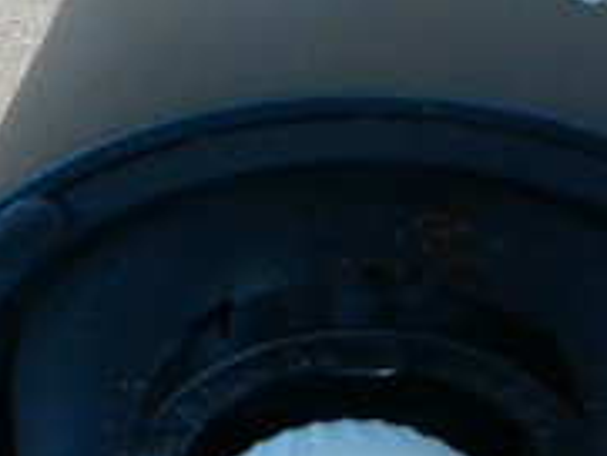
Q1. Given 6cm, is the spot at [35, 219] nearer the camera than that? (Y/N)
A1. N

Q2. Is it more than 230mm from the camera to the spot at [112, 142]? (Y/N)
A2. N

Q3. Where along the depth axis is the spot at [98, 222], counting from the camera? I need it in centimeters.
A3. 10.5cm

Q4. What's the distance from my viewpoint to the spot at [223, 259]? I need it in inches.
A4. 4.6in

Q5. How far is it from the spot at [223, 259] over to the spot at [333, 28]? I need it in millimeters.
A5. 29mm

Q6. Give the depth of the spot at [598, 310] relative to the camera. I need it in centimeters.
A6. 11.9cm

